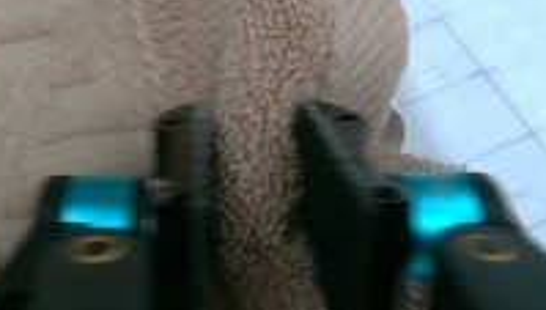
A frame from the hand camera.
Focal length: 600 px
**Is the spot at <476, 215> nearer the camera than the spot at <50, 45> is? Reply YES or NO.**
YES

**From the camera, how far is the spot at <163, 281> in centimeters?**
7.7 centimetres

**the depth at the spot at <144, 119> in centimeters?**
12.0 centimetres

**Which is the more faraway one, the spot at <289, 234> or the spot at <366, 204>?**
the spot at <289, 234>

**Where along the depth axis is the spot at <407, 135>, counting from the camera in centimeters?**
15.0 centimetres

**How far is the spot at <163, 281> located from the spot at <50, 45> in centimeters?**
7.9 centimetres

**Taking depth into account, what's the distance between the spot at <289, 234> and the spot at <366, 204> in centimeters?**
2.5 centimetres

